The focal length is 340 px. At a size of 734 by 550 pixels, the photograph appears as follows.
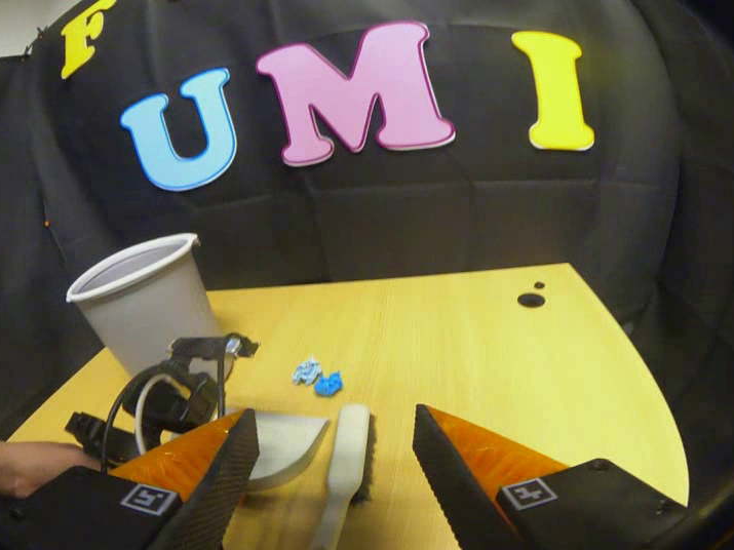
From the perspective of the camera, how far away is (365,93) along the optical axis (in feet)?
1.62

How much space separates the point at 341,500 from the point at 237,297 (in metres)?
0.62

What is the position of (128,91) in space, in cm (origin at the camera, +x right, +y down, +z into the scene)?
(-52.1, -48.7, 48.5)

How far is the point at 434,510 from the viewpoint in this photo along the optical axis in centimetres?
24.7

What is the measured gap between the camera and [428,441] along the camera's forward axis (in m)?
0.12

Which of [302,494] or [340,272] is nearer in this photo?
[302,494]

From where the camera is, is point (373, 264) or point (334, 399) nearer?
point (334, 399)

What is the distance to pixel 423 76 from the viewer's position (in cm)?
46.6

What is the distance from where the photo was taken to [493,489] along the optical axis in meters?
0.08

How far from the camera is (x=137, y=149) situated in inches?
22.21

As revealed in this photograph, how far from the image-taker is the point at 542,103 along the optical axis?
46.2 centimetres

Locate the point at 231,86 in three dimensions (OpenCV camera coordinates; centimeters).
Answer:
(-24.6, -41.7, 49.5)

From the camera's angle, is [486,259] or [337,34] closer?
[337,34]

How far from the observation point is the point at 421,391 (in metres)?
0.42

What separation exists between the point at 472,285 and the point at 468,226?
0.14 meters

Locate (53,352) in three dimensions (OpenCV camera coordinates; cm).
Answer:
(-89.9, 26.0, 59.9)

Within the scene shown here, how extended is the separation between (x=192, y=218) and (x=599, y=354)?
0.85m

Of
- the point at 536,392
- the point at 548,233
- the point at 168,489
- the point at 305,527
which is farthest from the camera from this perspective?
the point at 548,233

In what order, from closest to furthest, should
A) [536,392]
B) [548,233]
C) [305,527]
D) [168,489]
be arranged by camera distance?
[168,489], [305,527], [536,392], [548,233]

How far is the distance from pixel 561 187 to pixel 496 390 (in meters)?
0.45

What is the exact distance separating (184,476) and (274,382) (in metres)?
0.43

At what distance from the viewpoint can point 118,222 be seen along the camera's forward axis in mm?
671

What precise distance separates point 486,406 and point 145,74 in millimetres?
945
